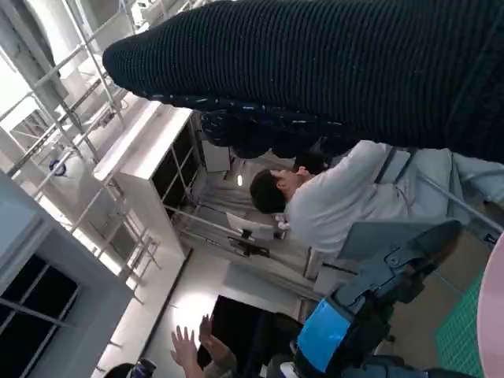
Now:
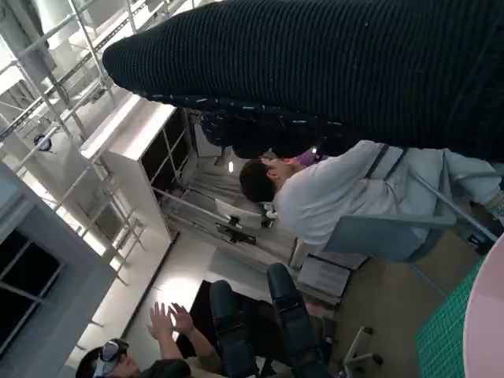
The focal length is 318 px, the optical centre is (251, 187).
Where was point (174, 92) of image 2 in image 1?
on the gripper
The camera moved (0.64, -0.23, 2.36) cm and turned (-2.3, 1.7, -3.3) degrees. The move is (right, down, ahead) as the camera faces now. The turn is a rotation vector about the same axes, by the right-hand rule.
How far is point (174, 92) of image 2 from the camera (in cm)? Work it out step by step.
In image 1: it moves with the camera, so can't triangulate
Estimated depth ≈ 7.9 cm
